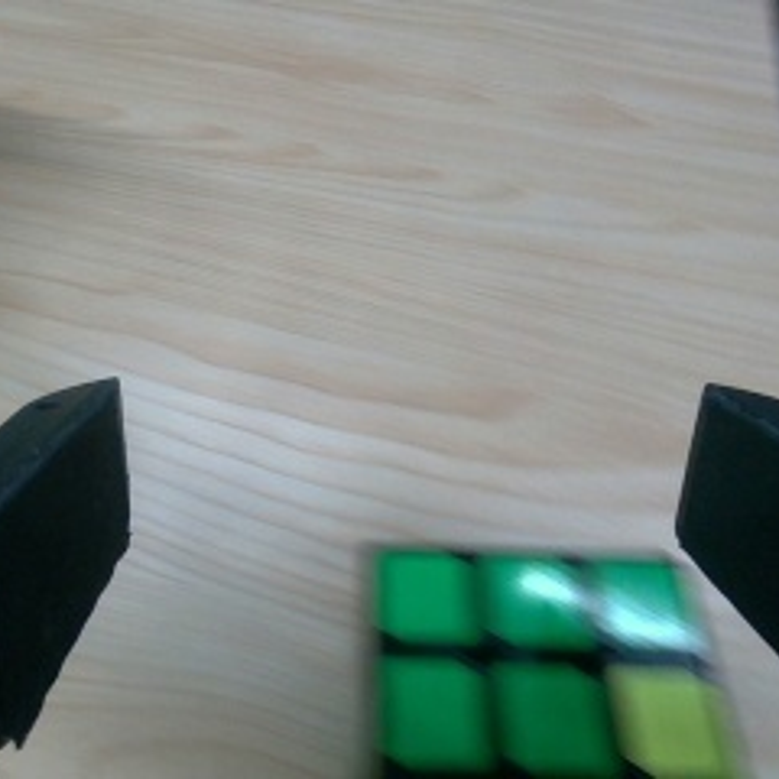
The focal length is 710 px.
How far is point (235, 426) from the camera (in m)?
0.204
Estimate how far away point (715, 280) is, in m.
0.242
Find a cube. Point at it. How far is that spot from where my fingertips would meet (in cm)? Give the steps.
Where the fingertips would meet: pixel (388, 430), depth ≈ 11.2 cm
Cube: pixel (540, 673), depth ≈ 11.1 cm
Ahead = object depth − fingertip depth = 11.1 − 11.2 = -0.1 cm
Right of the fingertips ≈ 2.4 cm
Down from the fingertips ≈ 3.9 cm
Straight-line distance = √(ahead² + right² + down²) = √((-0.1)² + 2.4² + 3.9²) = 4.6 cm
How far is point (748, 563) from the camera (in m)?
0.079
